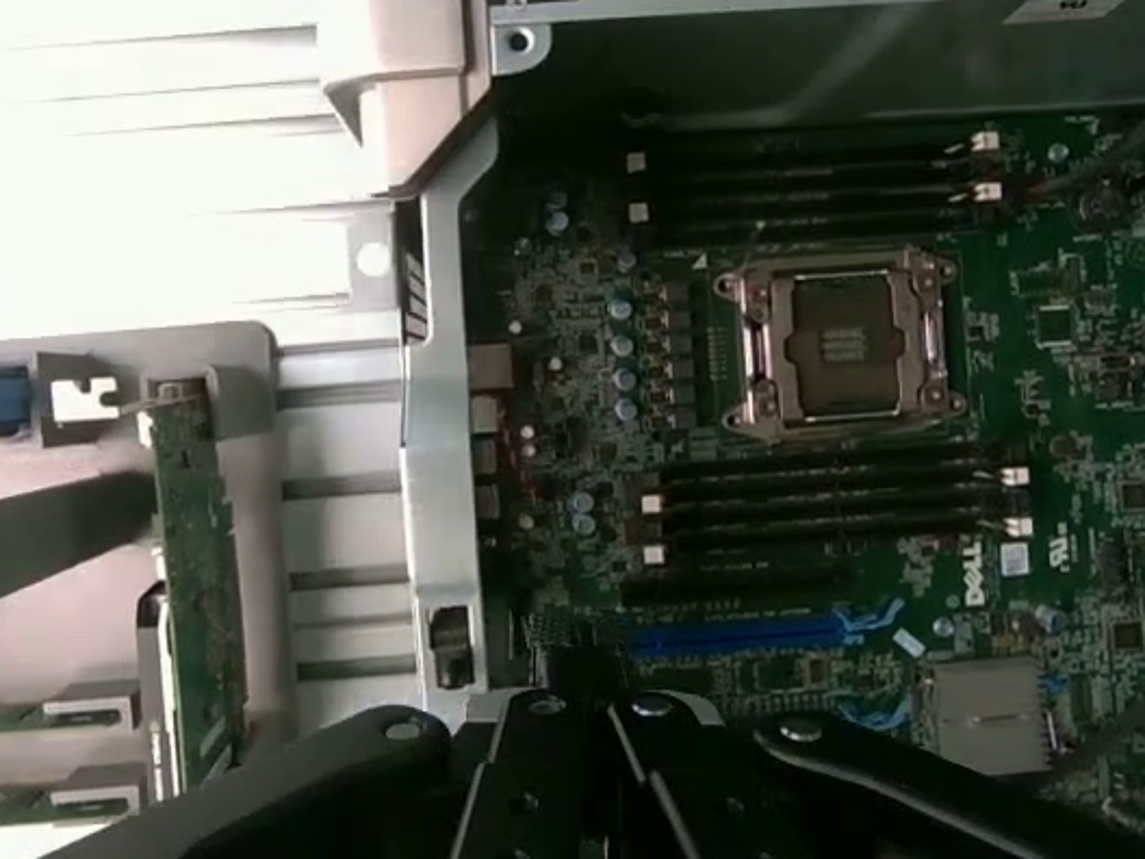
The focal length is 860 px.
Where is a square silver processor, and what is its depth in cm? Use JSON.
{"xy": [842, 330], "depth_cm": 35.4}
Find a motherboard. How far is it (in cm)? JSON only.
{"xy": [827, 400], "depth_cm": 35.3}
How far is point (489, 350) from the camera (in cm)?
32.6
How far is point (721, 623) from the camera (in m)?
0.35
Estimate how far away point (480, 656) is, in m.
0.20
